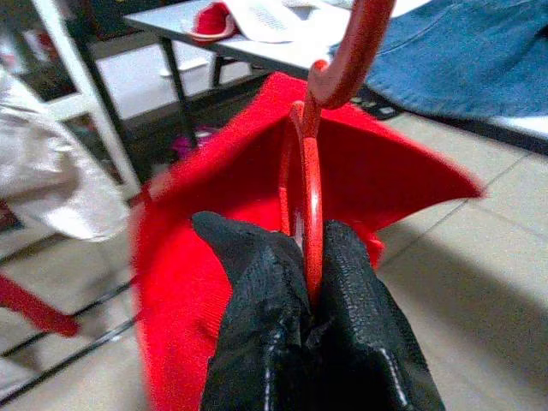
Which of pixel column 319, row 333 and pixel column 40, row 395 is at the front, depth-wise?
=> pixel column 319, row 333
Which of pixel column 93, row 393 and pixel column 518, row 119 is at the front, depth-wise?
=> pixel column 518, row 119
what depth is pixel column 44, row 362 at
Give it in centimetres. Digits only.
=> 84.5
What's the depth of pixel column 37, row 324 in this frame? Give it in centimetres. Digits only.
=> 77.7
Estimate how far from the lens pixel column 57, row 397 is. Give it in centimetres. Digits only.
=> 81.2
